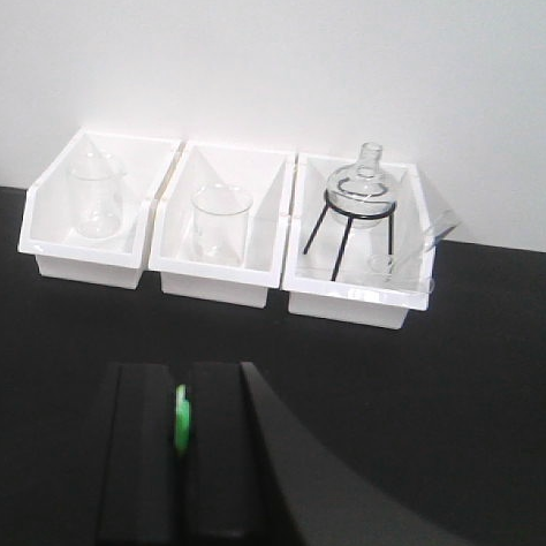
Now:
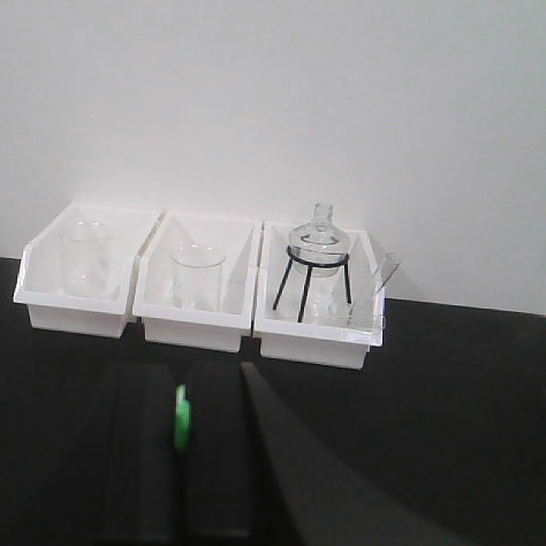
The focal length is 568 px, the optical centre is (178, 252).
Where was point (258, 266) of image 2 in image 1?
[290, 214]
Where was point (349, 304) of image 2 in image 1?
[391, 257]
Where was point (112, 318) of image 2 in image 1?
[126, 270]
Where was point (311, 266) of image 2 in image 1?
[351, 217]
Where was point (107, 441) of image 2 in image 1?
on the gripper
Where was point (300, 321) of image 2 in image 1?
[333, 280]
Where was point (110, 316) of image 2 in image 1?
[123, 268]
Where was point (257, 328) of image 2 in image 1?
[286, 287]
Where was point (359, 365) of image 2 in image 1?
[398, 325]
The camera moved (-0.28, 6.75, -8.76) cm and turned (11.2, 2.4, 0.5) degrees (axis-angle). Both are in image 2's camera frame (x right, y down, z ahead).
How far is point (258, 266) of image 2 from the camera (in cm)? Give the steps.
In image 1: (290, 214)
Lens distortion: small
With the camera's turn undone = (290, 214) rotated by (-11.2, -2.4, -0.5) degrees = (266, 325)
Shift in y = 325 - 266 = 59 px
Pixels from centre = 325 - 252 = 73 px
Depth = (focal length * move down - pixels from centre * move ahead) / shift = (568 * 6.75 - 73 * (-8.76)) / 59 = (3834 - (-639.48)) / 59 = 4473.48 / 59 = 75.8 cm
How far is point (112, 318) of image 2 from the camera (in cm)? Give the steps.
In image 1: (126, 270)
Lens distortion: small
With the camera's turn undone = (126, 270) rotated by (-11.2, -2.4, -0.5) degrees = (101, 384)
Shift in y = 384 - 318 = 66 px
Pixels from centre = 384 - 252 = 132 px
Depth = (focal length * move down - pixels from centre * move ahead) / shift = (568 * 6.75 - 132 * (-8.76)) / 66 = (3834 - (-1156.32)) / 66 = 4990.32 / 66 = 75.6 cm
